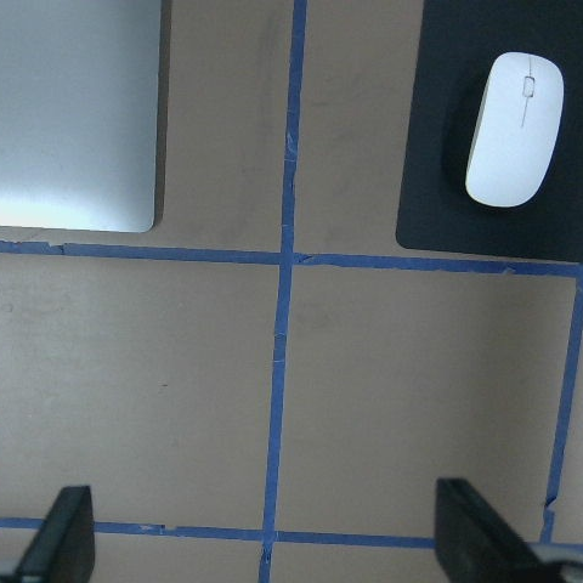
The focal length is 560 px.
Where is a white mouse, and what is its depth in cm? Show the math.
Position in the image: (516, 128)
Edge pixels: (499, 206), (533, 55)
Size in pixels = √((533 - 499)² + (206 - 55)²) = 155 px
Real size ≈ 11.1 cm
Depth = focal length × real size / size in pixels = 560 × 11.1 / 155 = 40.1 cm
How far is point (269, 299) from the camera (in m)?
0.46
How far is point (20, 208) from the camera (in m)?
0.44
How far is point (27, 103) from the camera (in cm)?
43.1
